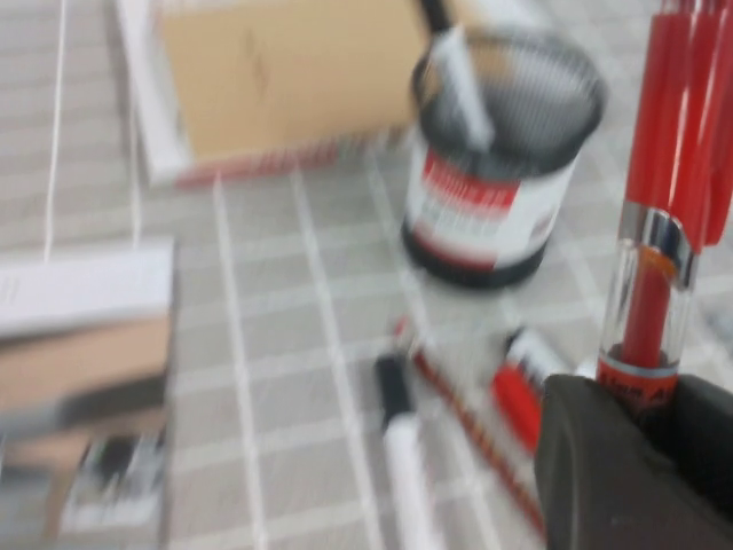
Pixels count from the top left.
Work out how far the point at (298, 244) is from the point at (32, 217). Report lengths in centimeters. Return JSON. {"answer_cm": 16.3}
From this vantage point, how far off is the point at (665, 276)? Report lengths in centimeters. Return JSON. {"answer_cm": 9.9}
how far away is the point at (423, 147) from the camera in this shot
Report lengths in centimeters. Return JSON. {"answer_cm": 33.0}
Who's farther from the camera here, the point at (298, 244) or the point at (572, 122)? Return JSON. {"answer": "point at (298, 244)"}
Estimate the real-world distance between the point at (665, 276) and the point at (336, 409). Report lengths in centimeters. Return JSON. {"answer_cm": 25.7}
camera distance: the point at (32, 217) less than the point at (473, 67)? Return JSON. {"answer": false}
